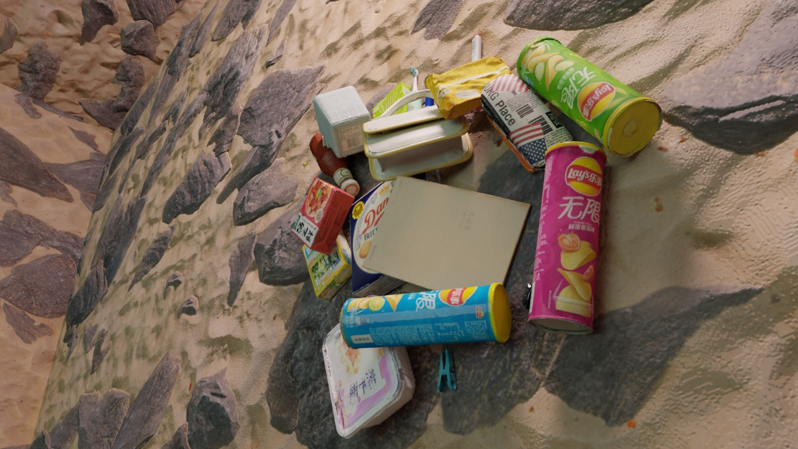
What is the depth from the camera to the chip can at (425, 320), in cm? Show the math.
Edge pixels: (340, 320), (511, 312)
True size parallel to the image plane: about 21.8 cm
Size in the image = sqrt((511 - 340)^2 + (320 - 312)^2) = 171 px
Focal length: about 570 px
Depth = focal length * true size / size in the image = 570 * 21.8 / 171 = 72.7 cm
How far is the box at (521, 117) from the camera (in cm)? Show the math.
Edge pixels: (482, 90), (544, 164)
True size parallel to the image plane: about 13.0 cm
Size in the image = sqrt((544 - 482)^2 + (164 - 90)^2) = 97 px
Depth = focal length * true size / size in the image = 570 * 13.0 / 97 = 76.4 cm
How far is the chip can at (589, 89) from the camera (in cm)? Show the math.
Edge pixels: (523, 49), (651, 140)
True size parallel to the image plane: about 19.7 cm
Size in the image = sqrt((651 - 523)^2 + (140 - 49)^2) = 157 px
Depth = focal length * true size / size in the image = 570 * 19.7 / 157 = 71.5 cm
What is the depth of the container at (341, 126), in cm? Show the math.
Edge pixels: (334, 90), (352, 154)
True size parallel to the image plane: about 12.9 cm
Size in the image = sqrt((352 - 334)^2 + (154 - 90)^2) = 66 px
Depth = focal length * true size / size in the image = 570 * 12.9 / 66 = 111.4 cm
